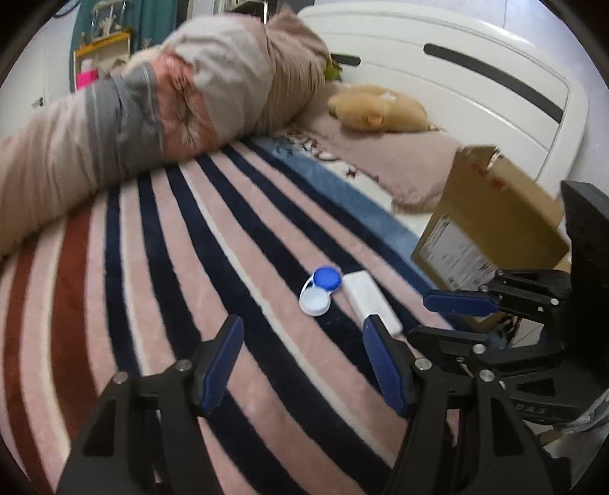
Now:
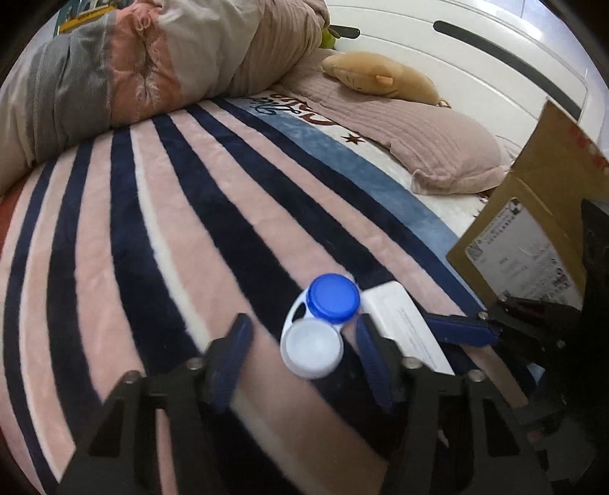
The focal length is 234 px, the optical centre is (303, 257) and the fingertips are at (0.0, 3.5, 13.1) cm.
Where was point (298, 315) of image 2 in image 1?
[309, 287]
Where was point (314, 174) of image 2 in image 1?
[320, 206]
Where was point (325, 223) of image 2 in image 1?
[325, 239]
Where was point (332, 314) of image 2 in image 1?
[325, 286]
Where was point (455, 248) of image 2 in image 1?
[415, 250]
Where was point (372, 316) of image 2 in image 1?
[348, 287]
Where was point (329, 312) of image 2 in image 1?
[323, 285]
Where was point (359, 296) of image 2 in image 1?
[341, 277]
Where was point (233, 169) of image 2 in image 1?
[267, 205]
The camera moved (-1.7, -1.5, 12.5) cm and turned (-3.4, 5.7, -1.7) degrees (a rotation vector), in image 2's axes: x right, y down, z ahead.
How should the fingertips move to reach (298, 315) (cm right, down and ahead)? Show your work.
Match in image 1: (309, 287)
Lens distortion: small
With the camera's turn undone = (309, 287) rotated by (3.4, -5.7, 1.7) degrees = (285, 273)
Parallax in y = 273 - 315 = -42 px
Pixels from centre = 273 - 257 = 16 px
Depth = (focal length * move down - pixels from centre * move ahead) / parallax = (234 * (-1.5) - 16 * 12.5) / (-42) = (-351 - 200) / (-42) = -551 / (-42) = 13.1 cm
Right of the camera = (x - centre x) * depth / focal length = (298 - 303) * 13.1 / 234 = -0.3 cm
Down from the camera = (y - centre y) * depth / focal length = (315 - 257) * 13.1 / 234 = 3.2 cm
From the fingertips = (right, down, depth) - fingertips = (-0.3, 3.2, 13.1) - (0.0, 3.5, 13.1) = (-0.3, -0.3, 0.0) cm
Between the fingers? yes
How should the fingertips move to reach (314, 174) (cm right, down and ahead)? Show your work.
Match in image 1: (320, 206)
Lens distortion: too large to triangulate
Estimated depth ~ 23.1 cm
Right of the camera ~ 1.1 cm
Down from the camera ~ -8.7 cm
From the fingertips = (right, down, depth) - fingertips = (1.1, -8.7, 23.1) - (0.0, 3.5, 13.1) = (1.1, -12.2, 10.0) cm
Between the fingers? no
